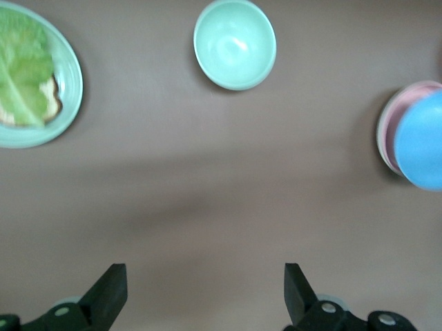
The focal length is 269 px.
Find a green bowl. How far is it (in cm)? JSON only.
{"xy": [235, 43], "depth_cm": 45.6}
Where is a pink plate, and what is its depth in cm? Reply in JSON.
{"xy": [394, 124], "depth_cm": 54.1}
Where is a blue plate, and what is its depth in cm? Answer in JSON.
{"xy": [422, 142], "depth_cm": 49.3}
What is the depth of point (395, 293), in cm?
66.8
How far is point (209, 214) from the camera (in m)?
0.52
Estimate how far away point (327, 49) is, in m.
0.51
